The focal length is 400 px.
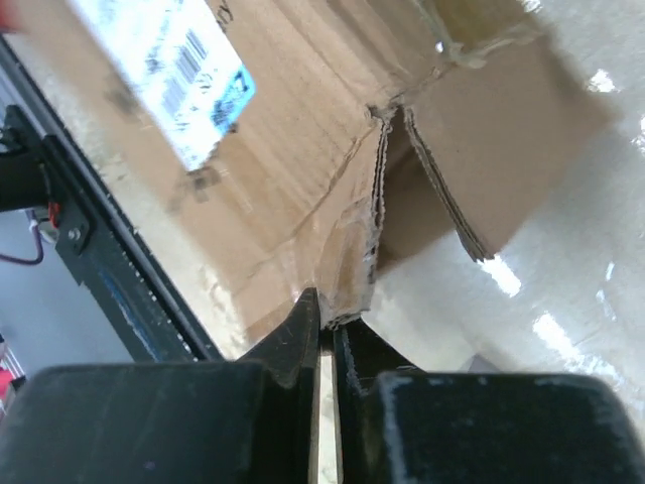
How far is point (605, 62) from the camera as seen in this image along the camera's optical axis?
0.182 m

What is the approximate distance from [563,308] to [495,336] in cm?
4.4

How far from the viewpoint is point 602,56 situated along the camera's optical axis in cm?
18.2

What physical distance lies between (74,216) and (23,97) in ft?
0.548

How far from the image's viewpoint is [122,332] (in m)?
0.492

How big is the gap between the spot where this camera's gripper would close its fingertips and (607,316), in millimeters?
161

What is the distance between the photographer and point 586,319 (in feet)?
0.706

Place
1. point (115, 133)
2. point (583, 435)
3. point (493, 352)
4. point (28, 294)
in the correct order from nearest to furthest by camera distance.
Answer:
point (583, 435), point (493, 352), point (115, 133), point (28, 294)

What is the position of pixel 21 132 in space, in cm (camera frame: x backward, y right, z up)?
(-49.4, -39.1, 14.6)

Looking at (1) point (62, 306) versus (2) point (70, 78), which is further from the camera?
(1) point (62, 306)

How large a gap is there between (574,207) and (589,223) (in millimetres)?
11

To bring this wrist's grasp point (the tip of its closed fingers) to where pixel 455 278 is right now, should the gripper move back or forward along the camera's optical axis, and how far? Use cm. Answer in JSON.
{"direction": "forward", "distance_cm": 10.1}

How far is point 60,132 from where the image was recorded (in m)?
0.465

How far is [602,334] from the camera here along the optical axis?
0.213 metres

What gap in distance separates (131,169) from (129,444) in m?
0.432

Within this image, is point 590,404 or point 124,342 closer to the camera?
point 590,404

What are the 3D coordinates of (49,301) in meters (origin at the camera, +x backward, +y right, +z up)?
(-0.599, -0.430, -0.082)

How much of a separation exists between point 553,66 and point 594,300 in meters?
0.124

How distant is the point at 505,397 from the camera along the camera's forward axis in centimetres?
3.3

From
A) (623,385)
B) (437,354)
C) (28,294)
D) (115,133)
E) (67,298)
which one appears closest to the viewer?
(623,385)

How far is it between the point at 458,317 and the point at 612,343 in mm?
83

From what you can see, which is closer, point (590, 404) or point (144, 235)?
point (590, 404)

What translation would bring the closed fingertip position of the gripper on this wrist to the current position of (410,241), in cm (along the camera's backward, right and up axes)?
(-11.0, 5.3, 2.2)

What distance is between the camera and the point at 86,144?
17.36 inches

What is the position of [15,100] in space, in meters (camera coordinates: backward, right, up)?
(-0.502, -0.404, 0.189)

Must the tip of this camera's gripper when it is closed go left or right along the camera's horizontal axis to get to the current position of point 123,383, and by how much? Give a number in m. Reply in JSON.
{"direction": "left", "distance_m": 0.016}

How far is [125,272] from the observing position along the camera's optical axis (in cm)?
45.9
